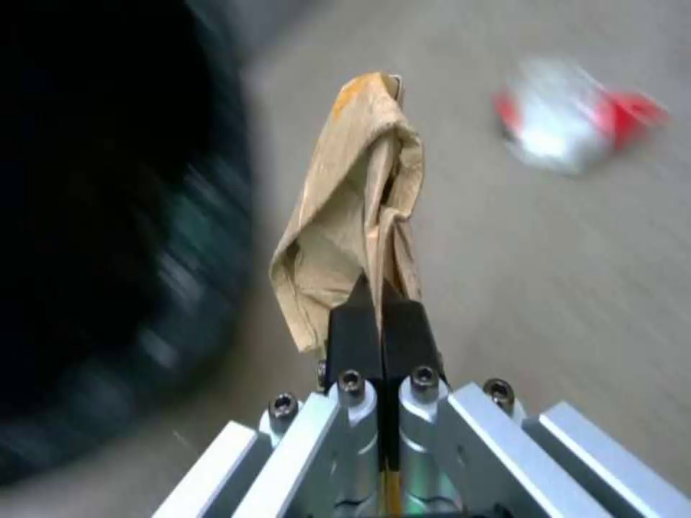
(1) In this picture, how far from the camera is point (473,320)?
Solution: 37.6 cm
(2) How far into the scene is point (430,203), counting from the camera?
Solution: 50.0 cm
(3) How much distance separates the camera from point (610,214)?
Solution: 38.9 cm
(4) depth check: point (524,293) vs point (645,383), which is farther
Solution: point (524,293)
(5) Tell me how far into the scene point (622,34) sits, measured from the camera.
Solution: 56.6 cm
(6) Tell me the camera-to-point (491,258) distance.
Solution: 41.2 cm
